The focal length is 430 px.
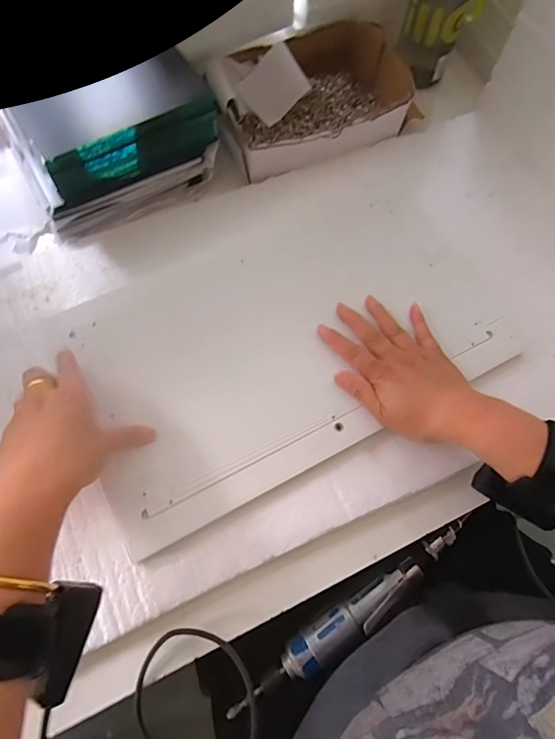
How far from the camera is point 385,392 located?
388mm

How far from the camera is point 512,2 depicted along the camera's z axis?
1.927ft

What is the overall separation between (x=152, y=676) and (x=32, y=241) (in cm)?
47.2

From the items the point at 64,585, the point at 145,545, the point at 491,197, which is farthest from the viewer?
the point at 491,197

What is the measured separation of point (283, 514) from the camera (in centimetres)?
38.5

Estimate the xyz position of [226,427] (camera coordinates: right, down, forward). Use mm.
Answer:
(-49, 56, 417)

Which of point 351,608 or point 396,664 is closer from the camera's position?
point 396,664

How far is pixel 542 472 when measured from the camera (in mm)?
323

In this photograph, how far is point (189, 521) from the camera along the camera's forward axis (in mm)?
376

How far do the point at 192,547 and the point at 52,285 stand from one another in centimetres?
31.5

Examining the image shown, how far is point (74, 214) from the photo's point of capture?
485 millimetres

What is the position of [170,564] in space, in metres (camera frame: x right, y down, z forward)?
(-0.092, 0.167, 0.371)

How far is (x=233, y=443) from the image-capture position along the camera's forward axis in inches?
16.04

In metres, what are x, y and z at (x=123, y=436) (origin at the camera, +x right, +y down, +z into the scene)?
(-0.132, 0.058, 0.372)

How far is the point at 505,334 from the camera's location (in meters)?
0.453

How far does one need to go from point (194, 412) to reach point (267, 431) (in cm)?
7.5

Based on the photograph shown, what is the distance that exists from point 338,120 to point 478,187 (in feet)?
0.660

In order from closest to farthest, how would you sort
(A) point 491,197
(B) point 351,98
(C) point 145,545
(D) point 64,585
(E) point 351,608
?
1. (D) point 64,585
2. (C) point 145,545
3. (E) point 351,608
4. (A) point 491,197
5. (B) point 351,98

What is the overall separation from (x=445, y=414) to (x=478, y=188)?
0.330 m

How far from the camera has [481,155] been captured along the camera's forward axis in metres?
0.548

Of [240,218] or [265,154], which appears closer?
[265,154]

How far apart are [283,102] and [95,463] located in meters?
0.505

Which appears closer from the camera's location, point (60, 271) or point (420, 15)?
point (60, 271)
